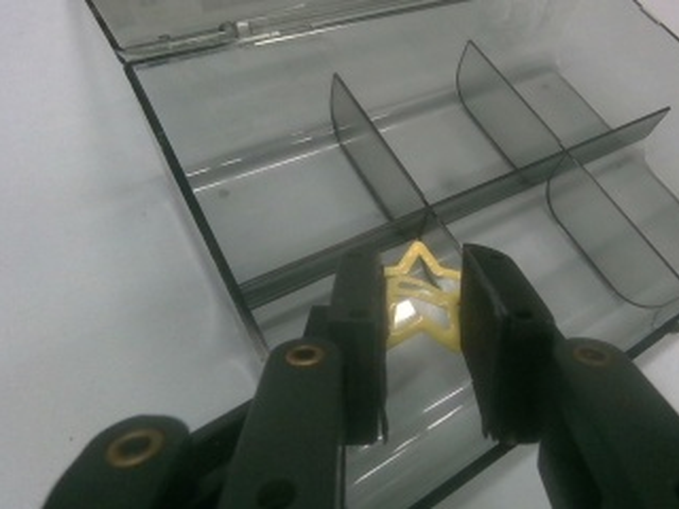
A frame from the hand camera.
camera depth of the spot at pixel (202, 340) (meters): 0.135
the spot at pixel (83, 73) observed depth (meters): 0.176
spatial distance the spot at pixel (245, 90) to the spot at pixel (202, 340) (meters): 0.097
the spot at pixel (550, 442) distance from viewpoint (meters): 0.067
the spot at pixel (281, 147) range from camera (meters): 0.168
